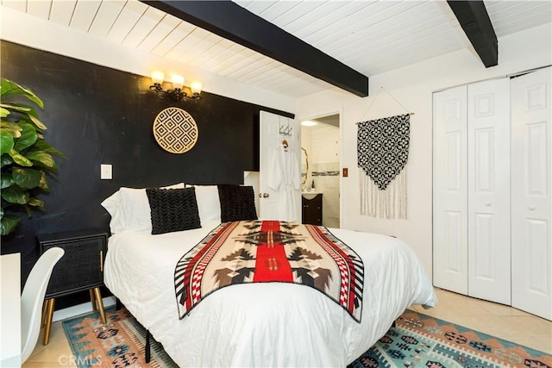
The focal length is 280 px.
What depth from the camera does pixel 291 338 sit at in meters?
1.07

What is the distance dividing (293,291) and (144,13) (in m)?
2.36

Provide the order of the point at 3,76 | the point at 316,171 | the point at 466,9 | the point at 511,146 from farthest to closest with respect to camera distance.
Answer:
the point at 316,171
the point at 511,146
the point at 3,76
the point at 466,9

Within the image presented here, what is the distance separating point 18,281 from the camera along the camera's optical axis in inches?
47.1

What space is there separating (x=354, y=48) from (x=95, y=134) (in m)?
2.61

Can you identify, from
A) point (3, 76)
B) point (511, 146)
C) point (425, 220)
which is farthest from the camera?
point (425, 220)

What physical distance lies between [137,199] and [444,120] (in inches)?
125

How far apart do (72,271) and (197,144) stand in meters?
1.73

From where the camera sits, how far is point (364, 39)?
2.59m

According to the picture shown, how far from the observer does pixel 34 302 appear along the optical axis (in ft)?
3.74

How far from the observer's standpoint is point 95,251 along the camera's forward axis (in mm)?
2240

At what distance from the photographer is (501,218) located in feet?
8.62

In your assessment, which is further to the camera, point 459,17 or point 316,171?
point 316,171

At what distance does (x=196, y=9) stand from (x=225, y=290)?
168 cm

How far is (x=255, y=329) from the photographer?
1.03 metres

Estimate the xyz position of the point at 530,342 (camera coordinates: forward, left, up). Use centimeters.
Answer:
(199, -182, -113)

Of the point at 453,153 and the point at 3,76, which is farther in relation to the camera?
the point at 453,153

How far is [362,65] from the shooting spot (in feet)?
10.5

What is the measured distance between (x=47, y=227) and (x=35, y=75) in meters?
1.25

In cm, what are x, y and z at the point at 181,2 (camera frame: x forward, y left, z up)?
(168, 57, 109)

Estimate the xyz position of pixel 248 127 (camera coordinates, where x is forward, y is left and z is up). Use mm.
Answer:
(3809, 371, 777)

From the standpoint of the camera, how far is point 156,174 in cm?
293
